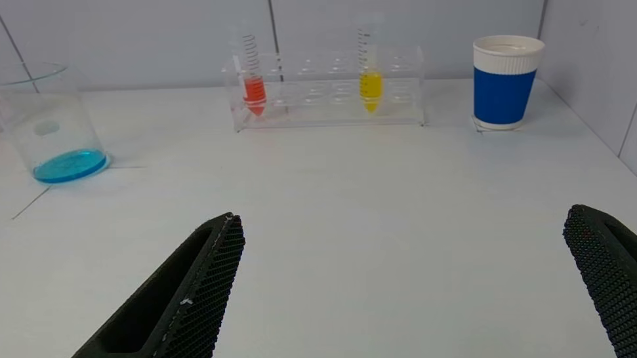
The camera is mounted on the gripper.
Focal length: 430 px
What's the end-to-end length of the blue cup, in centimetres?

10.9 cm

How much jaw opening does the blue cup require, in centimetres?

6.3 cm

